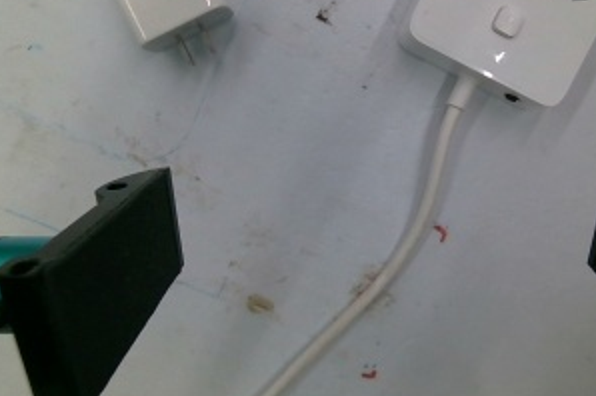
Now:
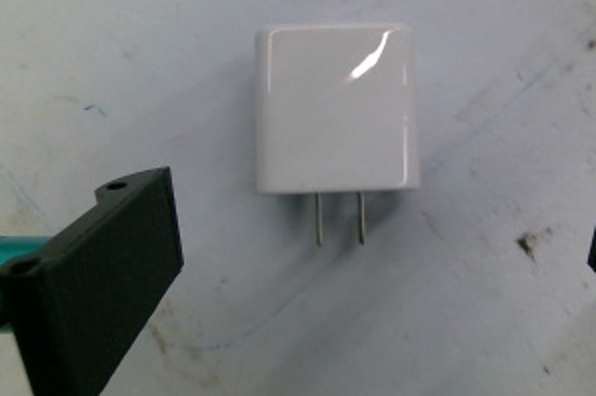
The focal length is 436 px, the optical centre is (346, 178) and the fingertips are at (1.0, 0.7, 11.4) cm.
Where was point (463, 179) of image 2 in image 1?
out of view
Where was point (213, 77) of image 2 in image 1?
out of view
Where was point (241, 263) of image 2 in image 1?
[161, 99]
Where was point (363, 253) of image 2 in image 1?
[228, 63]
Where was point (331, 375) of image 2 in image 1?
[242, 139]
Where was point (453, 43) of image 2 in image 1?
out of view
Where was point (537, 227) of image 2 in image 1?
[325, 3]
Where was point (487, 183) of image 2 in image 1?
out of view
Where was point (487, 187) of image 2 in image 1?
out of view
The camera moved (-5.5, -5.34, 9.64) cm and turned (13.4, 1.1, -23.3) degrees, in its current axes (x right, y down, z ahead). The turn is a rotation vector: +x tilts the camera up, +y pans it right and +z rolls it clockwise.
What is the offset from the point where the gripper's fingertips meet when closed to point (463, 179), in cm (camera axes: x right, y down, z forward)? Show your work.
In image 1: out of view, so can't triangulate
Estimated depth ≈ 15.0 cm
Right of the camera = (x - centre x) * depth / focal length = (463 - 346) * 15.0 / 436 = 4.0 cm
Down from the camera = (y - centre y) * depth / focal length = (179 - 178) * 15.0 / 436 = 0.0 cm
From the fingertips = (right, down, depth) - fingertips = (4.0, 0.0, 15.0) - (1.0, 0.7, 11.4) = (3.0, -0.7, 3.6) cm
Would the fingertips close on that exact spot? no
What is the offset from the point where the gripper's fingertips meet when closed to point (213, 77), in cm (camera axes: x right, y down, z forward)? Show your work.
In image 1: out of view, so can't triangulate
Estimated depth ≈ 14.8 cm
Right of the camera = (x - centre x) * depth / focal length = (213 - 346) * 14.8 / 436 = -4.5 cm
Down from the camera = (y - centre y) * depth / focal length = (77 - 178) * 14.8 / 436 = -3.4 cm
From the fingertips = (right, down, depth) - fingertips = (-4.5, -3.4, 14.8) - (1.0, 0.7, 11.4) = (-5.5, -4.1, 3.4) cm
Would the fingertips close on that exact spot? no
